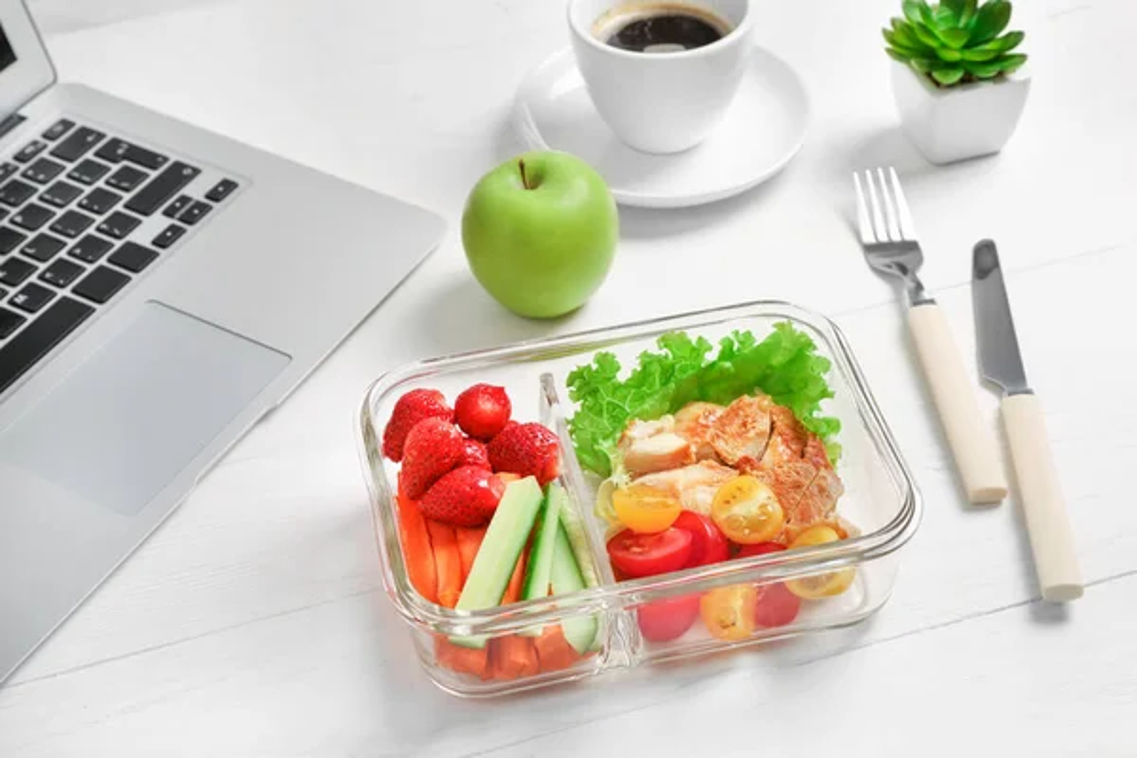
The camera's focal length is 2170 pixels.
Query: Tell me if the fork at x=929, y=332 is farther away than the cucumber stick at x=501, y=552. Write 1 for yes and 0 for no.
Result: 1
Query: Tell me if the glass lunch box at x=622, y=601 is farther away than the white saucer at x=685, y=173. Write 1 for yes and 0 for no.
Result: 0
Query: Let me know whether the green apple at x=541, y=234 is farther from the camera than 1200 mm. Write 1 for yes and 0 for no.
Result: 0
